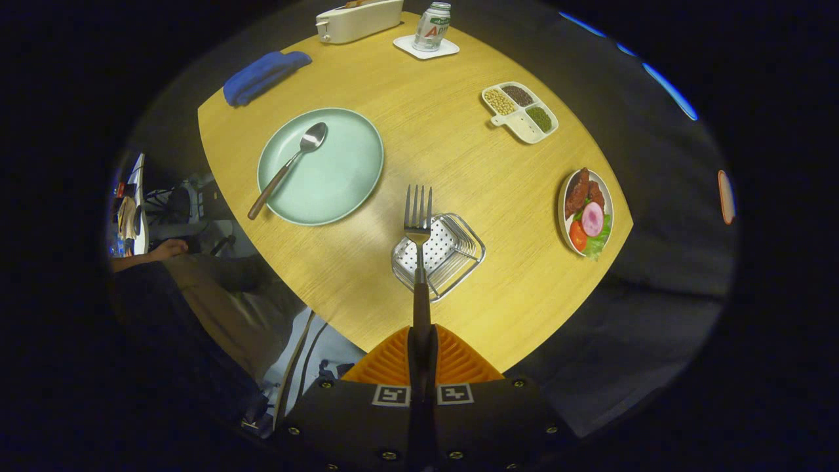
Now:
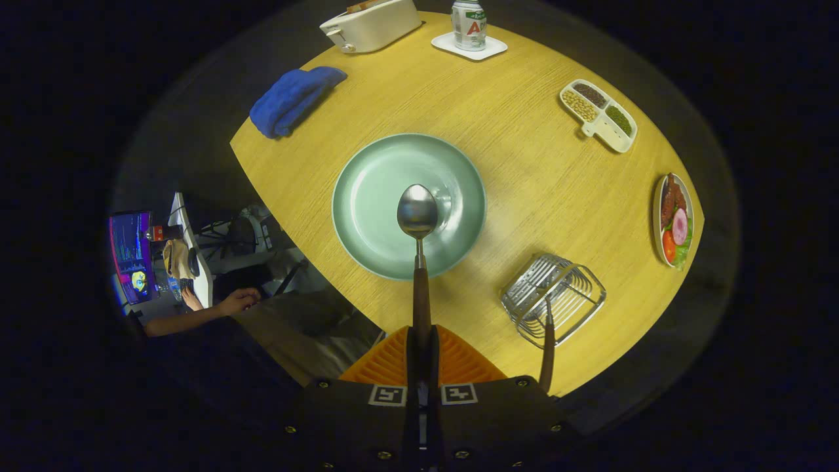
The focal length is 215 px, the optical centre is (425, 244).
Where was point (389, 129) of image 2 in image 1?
[323, 106]
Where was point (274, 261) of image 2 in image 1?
[203, 235]
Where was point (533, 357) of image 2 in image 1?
hidden
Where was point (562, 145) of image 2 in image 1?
[468, 131]
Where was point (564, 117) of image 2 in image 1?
[479, 109]
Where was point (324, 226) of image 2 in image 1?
[249, 182]
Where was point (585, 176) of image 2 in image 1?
[485, 158]
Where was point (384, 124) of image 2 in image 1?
[321, 101]
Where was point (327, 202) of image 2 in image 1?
[257, 161]
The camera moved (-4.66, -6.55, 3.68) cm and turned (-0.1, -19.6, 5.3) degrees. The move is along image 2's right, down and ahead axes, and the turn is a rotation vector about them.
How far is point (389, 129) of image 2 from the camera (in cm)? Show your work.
In image 1: (323, 106)
Lens distortion: too large to triangulate
Depth by eye ~ 27.8 cm
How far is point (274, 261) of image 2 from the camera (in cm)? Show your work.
In image 1: (203, 235)
Lens distortion: too large to triangulate
Depth by eye ~ 120.1 cm
